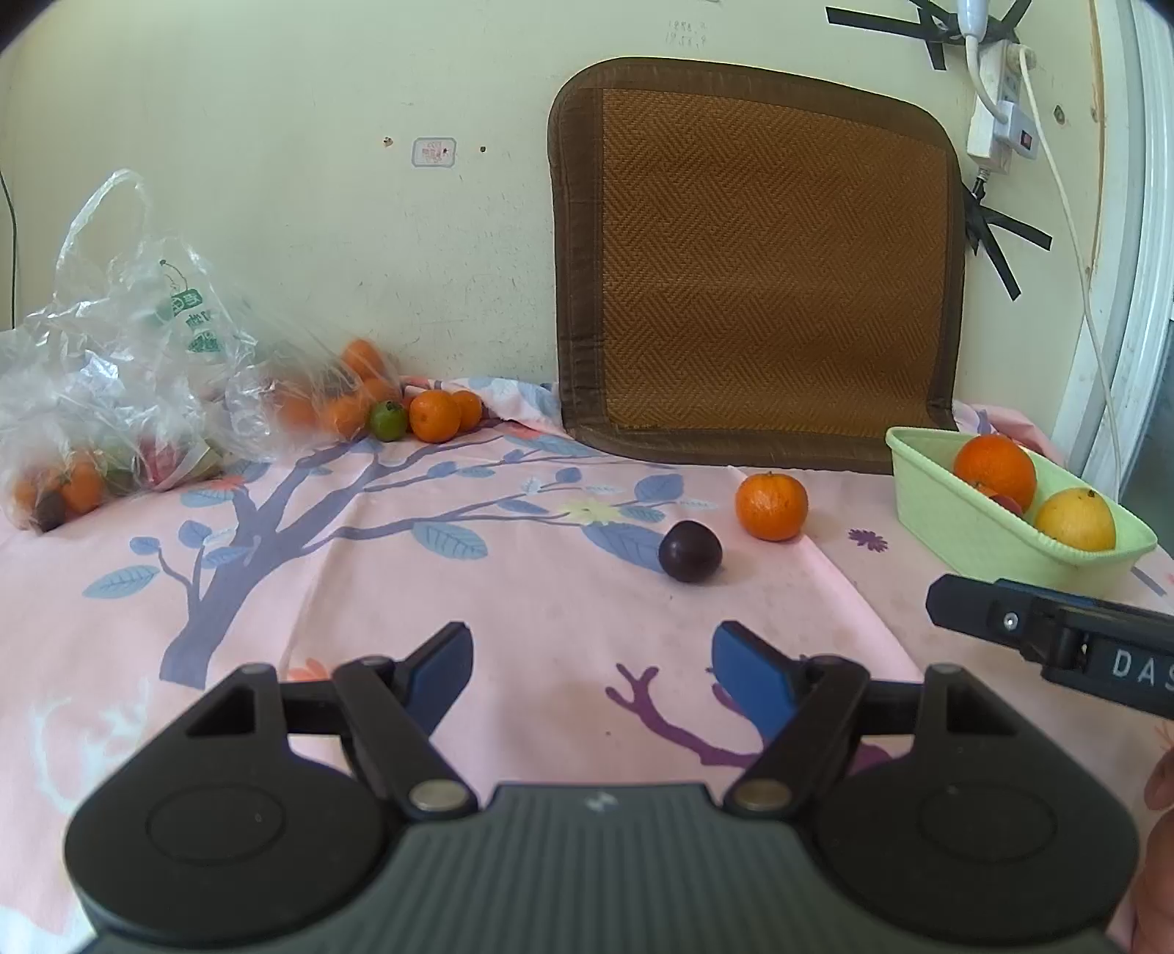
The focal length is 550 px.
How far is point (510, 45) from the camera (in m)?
0.31
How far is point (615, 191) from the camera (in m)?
0.37
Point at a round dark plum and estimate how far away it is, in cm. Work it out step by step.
Position in the image: (690, 551)
Edges: (664, 536), (717, 571)
Apparent size = sqrt((717 - 664)^2 + (571 - 536)^2) = 64 px
Physical size: about 2.9 cm
Distance from the camera = focal length * physical size / apparent size = 550 * 2.9 / 64 = 24.9 cm
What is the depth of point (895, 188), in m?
0.37
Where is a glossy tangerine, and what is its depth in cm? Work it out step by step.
Position in the image: (771, 505)
Edges: (771, 473), (771, 542)
Apparent size = 542 - 473 = 69 px
Physical size: about 3.6 cm
Distance from the camera = focal length * physical size / apparent size = 550 * 3.6 / 69 = 28.7 cm
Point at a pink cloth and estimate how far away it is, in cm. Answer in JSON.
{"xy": [441, 588], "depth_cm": 22.2}
